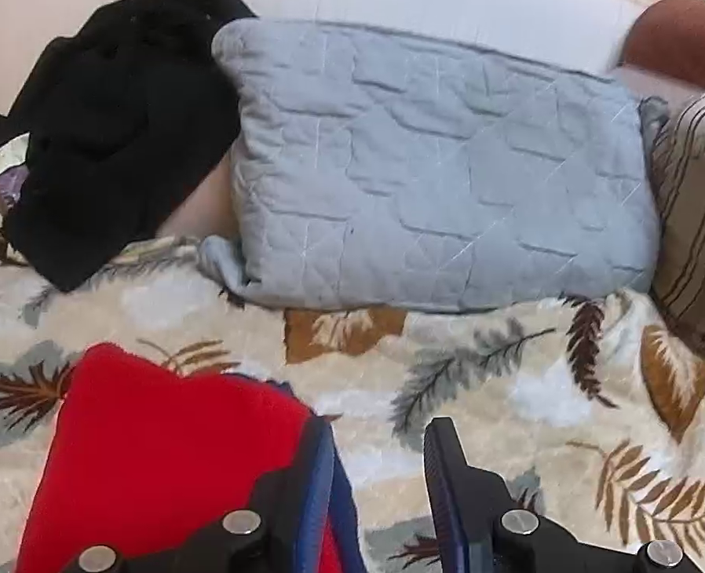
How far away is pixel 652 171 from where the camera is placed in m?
0.584

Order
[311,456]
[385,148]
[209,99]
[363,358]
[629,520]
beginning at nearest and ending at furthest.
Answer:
[311,456], [629,520], [363,358], [385,148], [209,99]

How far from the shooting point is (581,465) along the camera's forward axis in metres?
0.351

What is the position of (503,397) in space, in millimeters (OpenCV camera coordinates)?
(137, 101, 416)

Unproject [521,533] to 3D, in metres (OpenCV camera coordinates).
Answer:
(0.029, 0.042, 0.071)

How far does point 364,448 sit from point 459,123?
0.381 m

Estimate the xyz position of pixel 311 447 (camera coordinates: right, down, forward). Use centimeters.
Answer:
(-0.9, 3.6, 10.4)

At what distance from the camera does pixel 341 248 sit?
18.49 inches

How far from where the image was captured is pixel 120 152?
525 mm

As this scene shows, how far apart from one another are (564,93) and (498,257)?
279 mm

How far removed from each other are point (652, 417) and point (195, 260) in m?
0.545

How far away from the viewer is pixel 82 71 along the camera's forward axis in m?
0.568

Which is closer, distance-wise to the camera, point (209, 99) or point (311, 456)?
point (311, 456)

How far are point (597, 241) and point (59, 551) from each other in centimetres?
61.3

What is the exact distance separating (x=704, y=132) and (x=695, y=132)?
0.051 feet

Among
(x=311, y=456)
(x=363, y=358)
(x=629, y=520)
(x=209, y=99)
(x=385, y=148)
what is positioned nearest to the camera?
(x=311, y=456)

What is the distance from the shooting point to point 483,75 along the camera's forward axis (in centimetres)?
55.0

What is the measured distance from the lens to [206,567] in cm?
6.5

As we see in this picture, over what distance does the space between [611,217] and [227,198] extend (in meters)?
0.495

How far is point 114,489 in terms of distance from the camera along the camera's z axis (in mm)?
232

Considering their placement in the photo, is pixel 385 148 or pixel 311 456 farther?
pixel 385 148

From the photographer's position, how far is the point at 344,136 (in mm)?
505

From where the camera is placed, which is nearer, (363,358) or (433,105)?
(363,358)
